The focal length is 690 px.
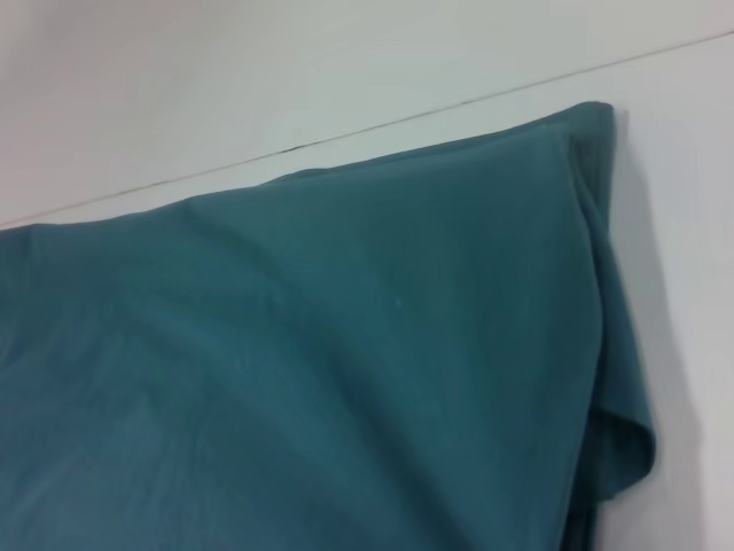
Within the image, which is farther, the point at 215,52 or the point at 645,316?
the point at 215,52

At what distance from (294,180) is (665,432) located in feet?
0.829

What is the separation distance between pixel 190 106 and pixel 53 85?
24.5 centimetres

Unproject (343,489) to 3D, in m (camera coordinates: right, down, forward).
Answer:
(-0.012, 0.081, 0.267)

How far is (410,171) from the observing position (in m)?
0.365

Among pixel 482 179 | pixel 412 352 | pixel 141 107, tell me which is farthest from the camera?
pixel 141 107

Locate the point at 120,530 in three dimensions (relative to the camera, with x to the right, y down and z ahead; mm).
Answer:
(-110, 110, 305)

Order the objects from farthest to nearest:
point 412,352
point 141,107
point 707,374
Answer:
1. point 141,107
2. point 412,352
3. point 707,374

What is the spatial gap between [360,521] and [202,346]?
140 millimetres

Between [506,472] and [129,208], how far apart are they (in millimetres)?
337

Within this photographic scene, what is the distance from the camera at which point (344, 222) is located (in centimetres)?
36.3

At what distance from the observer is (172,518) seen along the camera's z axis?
296mm

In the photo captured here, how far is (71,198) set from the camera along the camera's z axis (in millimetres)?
526

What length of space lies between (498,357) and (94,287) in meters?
0.275

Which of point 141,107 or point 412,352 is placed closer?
point 412,352

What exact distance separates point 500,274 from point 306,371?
0.095m

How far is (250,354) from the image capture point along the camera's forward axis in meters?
0.329

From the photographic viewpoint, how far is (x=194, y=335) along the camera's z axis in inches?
14.33

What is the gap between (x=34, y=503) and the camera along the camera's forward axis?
13.40 inches

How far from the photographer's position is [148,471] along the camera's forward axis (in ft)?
1.049

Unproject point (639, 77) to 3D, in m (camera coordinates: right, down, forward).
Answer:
(0.128, -0.097, 0.338)

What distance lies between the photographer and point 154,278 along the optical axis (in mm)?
414
